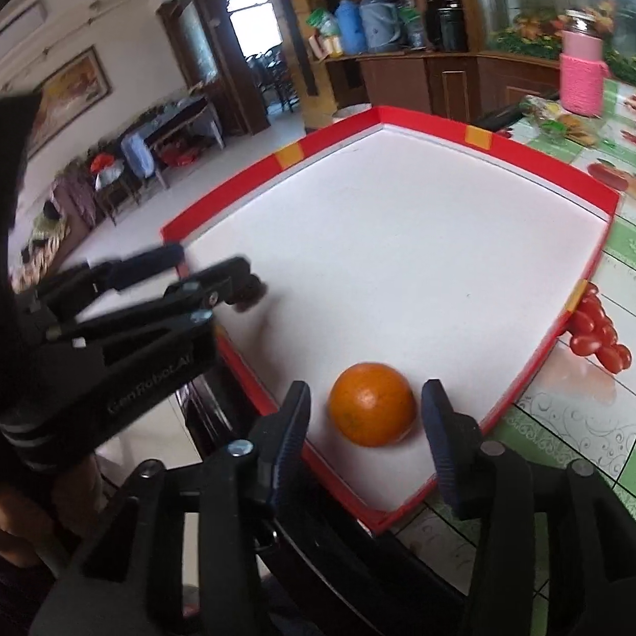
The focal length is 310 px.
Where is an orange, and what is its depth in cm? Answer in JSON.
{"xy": [371, 404], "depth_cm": 10.4}
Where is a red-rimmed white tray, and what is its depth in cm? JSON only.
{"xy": [592, 194], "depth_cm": 18.3}
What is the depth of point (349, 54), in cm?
128.6
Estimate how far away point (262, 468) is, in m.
0.069
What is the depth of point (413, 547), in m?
0.097
